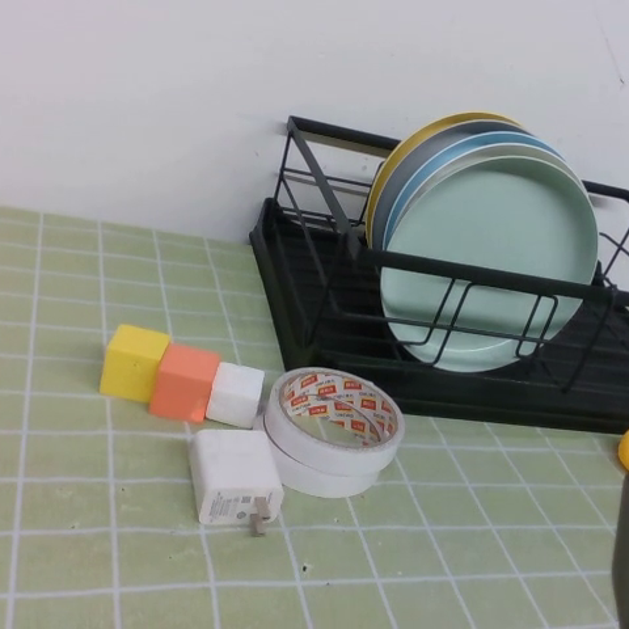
Q1. Is the tape roll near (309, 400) too wide for fingers limited to a 2 inches opening? Reply YES or NO.
A1. YES

Q2. Is the rack near (612, 374) down or up from the plate near (511, 212) as it appears in the image?
A2. down

Q3. State which way the rack near (612, 374) must move sideways for it to be horizontally centred in the photo.
A3. left

